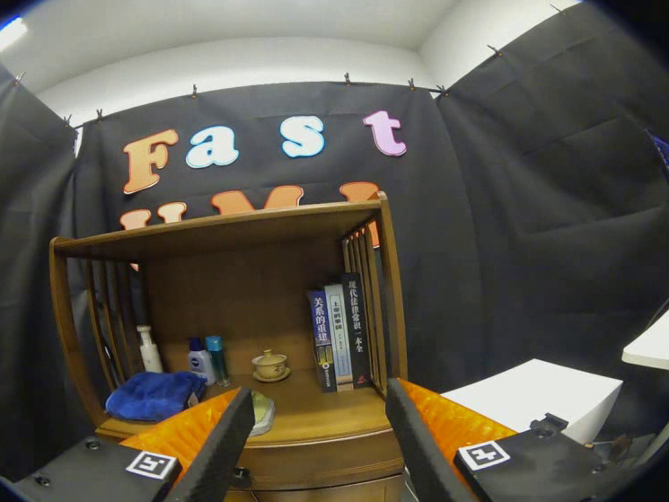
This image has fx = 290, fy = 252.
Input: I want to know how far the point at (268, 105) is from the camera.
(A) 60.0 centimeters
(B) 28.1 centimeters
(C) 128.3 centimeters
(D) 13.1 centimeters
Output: (C)
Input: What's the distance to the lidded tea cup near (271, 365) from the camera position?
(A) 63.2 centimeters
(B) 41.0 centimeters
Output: (A)
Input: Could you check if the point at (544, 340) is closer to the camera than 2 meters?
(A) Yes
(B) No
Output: (A)
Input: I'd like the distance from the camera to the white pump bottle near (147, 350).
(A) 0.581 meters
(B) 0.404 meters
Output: (A)
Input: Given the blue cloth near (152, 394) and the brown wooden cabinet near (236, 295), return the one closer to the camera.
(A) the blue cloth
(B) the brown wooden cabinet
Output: (A)
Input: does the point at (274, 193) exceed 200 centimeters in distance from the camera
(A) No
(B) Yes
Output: (A)
